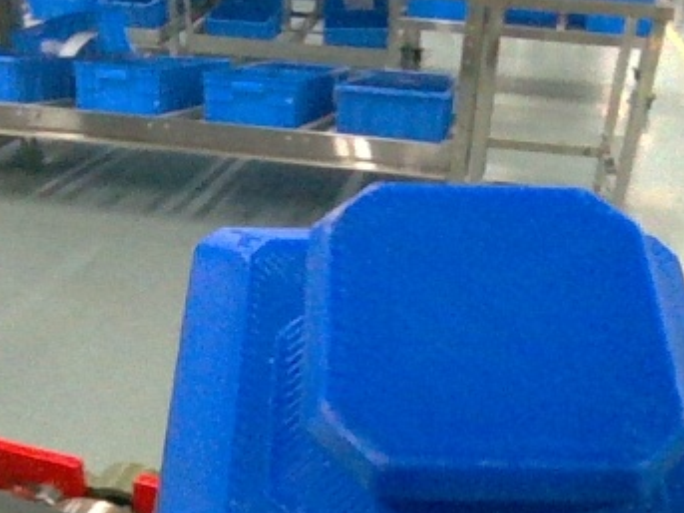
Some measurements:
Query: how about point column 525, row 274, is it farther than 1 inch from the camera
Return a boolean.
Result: true
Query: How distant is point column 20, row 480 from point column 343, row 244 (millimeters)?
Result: roughly 442 millimeters
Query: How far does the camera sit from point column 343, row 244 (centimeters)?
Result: The depth is 6.2 centimeters.
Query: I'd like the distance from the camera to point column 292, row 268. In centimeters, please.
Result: I'd estimate 7.3 centimeters.
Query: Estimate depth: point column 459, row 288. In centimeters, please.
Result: Looks like 6.1 centimeters.
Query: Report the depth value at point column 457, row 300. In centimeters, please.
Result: 6.1 centimeters.
